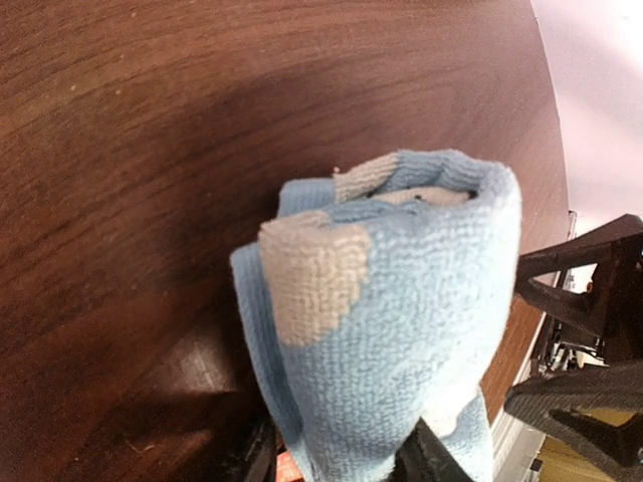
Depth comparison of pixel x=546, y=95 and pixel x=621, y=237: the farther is pixel x=546, y=95.
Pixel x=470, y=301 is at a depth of 6.6 cm.
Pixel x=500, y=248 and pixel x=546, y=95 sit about 37.4 cm from each other.
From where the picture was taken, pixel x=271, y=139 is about 8.9 cm away.
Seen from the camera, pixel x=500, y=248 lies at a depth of 6.7 cm.
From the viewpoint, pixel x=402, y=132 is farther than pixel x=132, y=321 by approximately 6.0 cm.
